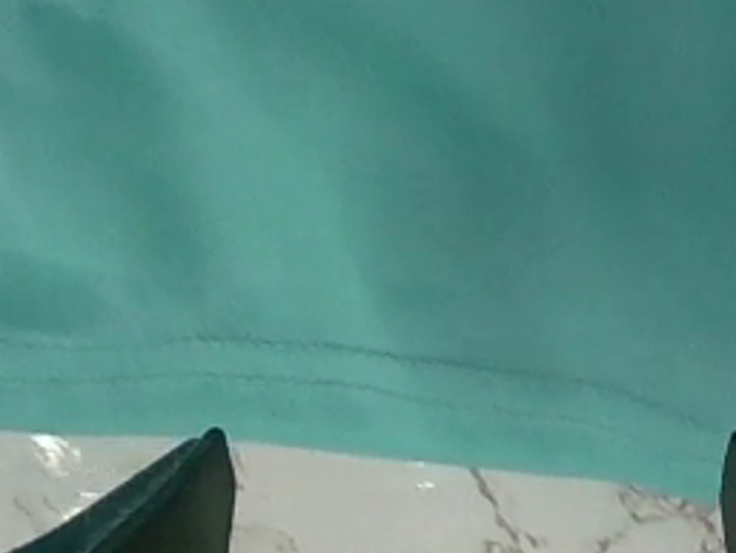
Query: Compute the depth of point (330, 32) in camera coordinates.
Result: 7in
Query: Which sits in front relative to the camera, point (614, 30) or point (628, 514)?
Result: Point (614, 30)
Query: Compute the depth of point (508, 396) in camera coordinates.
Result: 8in
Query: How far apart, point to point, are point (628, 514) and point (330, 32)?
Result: 4in
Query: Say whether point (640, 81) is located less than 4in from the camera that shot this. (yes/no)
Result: No
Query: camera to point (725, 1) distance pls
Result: 6in
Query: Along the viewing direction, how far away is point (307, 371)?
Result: 8in
